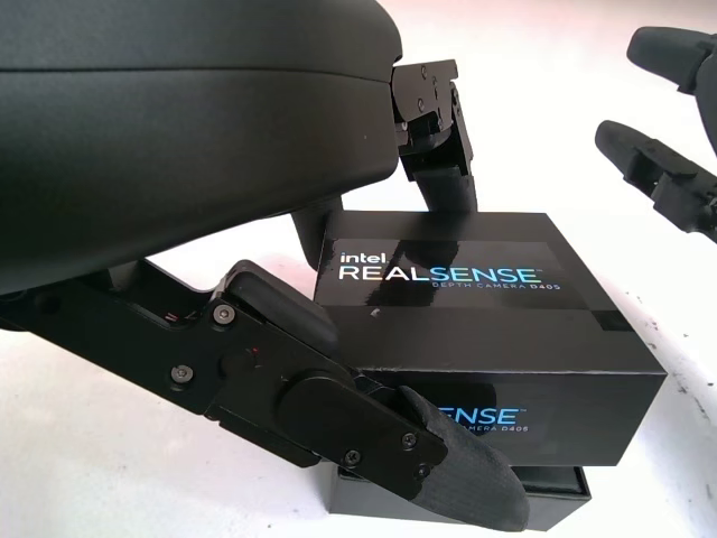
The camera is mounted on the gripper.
Query: what is distance of the point at (x=643, y=435) to the camera
I need it in centimeters.
Result: About 22.0 centimeters.
Query: How far back from the lens is the point at (x=612, y=518) (centimeters)?
Result: About 19.1 centimeters.
Query: Distance between the point at (x=612, y=518) and the point at (x=643, y=435) please
I need it in centimeters.
Result: About 5.1 centimeters.
